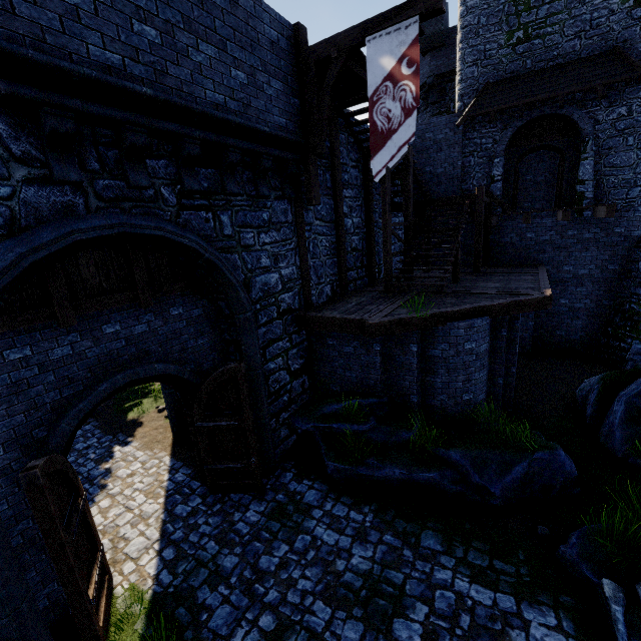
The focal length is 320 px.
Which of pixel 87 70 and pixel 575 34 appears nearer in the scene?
pixel 87 70

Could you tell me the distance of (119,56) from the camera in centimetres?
452

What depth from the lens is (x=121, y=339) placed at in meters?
6.21

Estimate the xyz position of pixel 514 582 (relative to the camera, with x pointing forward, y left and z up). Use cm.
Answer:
(510, -308, -417)

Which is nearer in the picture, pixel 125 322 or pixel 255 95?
pixel 125 322

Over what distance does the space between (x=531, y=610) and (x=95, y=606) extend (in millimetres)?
6691

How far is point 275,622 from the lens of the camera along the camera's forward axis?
517cm

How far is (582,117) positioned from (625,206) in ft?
12.8

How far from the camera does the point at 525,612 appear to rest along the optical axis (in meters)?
4.63

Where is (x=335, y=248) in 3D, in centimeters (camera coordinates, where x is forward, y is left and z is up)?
(1080, -49, 241)

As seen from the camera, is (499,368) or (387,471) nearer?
(387,471)

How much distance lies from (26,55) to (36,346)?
3.92 m

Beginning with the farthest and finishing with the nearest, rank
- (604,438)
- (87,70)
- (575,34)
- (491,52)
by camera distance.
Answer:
(491,52), (575,34), (604,438), (87,70)

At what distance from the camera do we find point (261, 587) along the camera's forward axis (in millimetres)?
5859

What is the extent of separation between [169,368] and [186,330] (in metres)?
0.98

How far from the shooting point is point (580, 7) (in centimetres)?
1195

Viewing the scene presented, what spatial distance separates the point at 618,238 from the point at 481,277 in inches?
239

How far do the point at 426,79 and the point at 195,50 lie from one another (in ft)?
61.4

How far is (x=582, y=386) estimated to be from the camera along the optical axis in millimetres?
10312

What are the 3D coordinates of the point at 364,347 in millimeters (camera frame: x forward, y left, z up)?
(8953, -1217, -741)

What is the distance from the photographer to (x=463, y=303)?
888 cm

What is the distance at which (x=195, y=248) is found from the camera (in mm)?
6066

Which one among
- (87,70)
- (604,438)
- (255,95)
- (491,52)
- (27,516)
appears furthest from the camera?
(491,52)
